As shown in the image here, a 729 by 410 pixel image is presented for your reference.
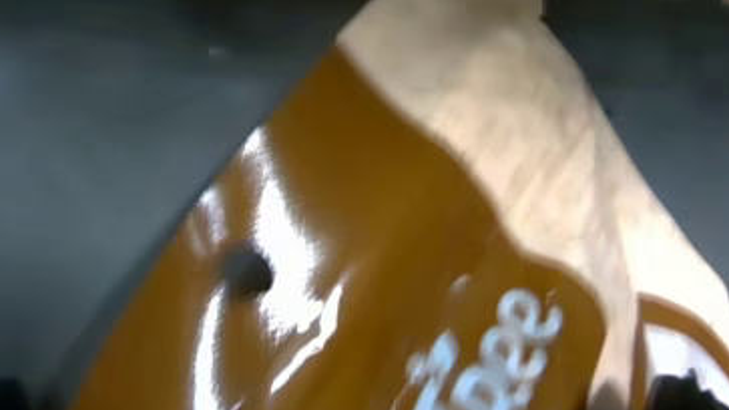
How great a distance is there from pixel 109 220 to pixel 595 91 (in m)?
0.105

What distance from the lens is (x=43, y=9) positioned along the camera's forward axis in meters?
0.101

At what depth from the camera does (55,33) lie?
0.334 ft

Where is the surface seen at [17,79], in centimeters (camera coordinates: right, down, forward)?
(-5.5, -2.0, 10.0)

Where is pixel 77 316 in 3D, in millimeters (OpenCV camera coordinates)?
(-45, 18, 102)

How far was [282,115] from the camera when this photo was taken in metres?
0.113

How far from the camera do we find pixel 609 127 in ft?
0.461

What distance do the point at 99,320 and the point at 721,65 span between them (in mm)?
154

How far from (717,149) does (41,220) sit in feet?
0.497

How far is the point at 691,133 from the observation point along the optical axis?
6.24 inches

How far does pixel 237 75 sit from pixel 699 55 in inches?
4.54

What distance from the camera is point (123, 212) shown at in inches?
4.15

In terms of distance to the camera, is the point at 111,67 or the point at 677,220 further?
the point at 677,220

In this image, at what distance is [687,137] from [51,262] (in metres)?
0.141

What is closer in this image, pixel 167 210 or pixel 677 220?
pixel 167 210

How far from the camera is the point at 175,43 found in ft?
0.359

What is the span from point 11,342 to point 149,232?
0.026m

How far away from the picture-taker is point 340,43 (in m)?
0.119

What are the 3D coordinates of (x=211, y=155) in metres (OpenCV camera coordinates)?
(-0.026, -0.009, 0.112)

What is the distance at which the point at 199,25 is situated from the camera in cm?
11.1
